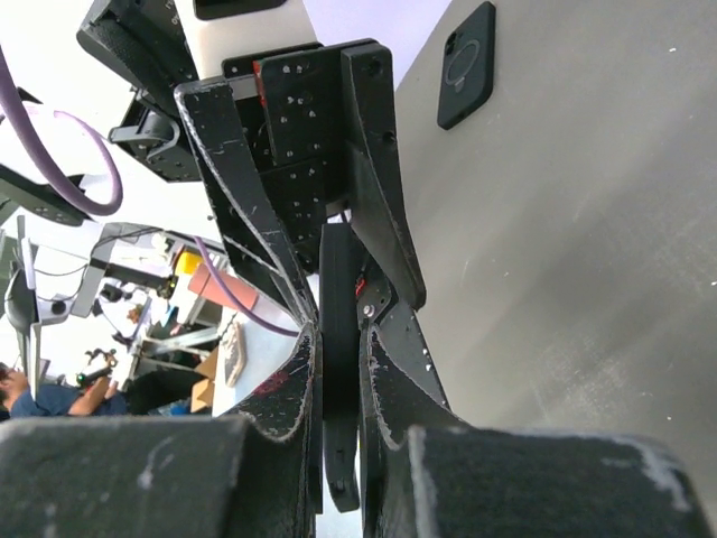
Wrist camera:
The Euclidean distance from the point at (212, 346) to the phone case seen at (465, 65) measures 279.2 centimetres.
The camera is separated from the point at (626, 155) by 29.1 centimetres.
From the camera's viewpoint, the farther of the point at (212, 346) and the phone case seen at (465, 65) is the point at (212, 346).
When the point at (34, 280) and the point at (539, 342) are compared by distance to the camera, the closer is the point at (539, 342).
